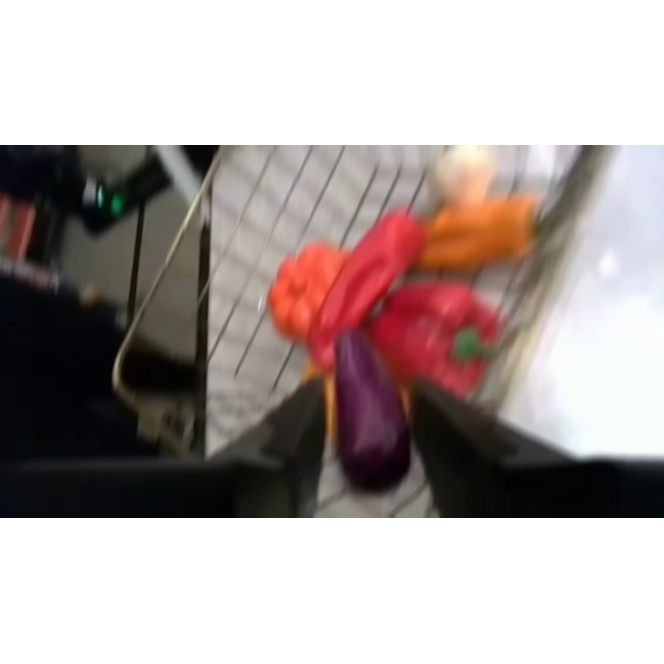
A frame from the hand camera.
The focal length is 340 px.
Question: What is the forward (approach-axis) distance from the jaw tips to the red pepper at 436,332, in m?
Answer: Approx. 0.082m

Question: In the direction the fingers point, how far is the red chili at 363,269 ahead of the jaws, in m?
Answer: Approx. 0.123m

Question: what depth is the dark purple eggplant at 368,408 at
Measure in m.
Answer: Approx. 0.098m

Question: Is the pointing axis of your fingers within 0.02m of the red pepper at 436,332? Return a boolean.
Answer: False

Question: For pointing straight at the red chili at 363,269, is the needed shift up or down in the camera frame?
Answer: Up

